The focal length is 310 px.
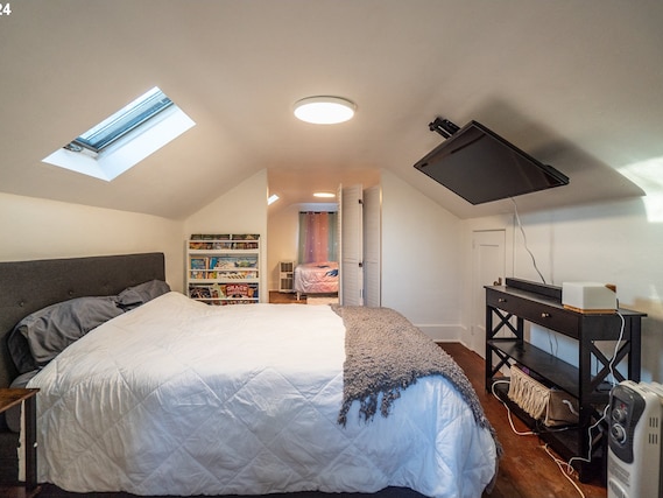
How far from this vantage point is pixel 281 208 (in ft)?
23.9

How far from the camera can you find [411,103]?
2.04 meters

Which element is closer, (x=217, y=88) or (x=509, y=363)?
(x=217, y=88)

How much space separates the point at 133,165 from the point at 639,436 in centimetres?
302

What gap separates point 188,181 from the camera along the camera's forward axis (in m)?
2.82

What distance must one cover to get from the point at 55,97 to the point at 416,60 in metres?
1.64

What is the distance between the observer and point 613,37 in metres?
1.08

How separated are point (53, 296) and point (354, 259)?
3.10 m

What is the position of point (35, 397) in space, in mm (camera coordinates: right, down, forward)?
(-1205, 602, 1275)

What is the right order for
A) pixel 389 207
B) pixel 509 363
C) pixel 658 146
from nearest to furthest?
pixel 658 146
pixel 509 363
pixel 389 207

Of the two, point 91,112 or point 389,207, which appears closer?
point 91,112

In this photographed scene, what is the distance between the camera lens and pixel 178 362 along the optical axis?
59.9 inches

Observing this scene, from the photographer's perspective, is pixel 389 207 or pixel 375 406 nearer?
pixel 375 406

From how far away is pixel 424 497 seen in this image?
53.7 inches

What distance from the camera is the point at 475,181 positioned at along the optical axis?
227cm

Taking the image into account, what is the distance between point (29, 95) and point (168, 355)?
1.26 meters

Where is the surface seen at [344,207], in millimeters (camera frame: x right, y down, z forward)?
(183, -594, 4414)

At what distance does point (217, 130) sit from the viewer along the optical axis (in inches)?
92.2

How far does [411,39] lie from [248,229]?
2.82 meters

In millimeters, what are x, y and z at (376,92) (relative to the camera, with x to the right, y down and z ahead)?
(276, -946, 1894)

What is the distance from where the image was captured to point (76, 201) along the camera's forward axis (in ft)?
6.71

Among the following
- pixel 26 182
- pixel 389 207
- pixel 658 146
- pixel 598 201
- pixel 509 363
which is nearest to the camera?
pixel 658 146

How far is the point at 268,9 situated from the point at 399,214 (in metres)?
2.92
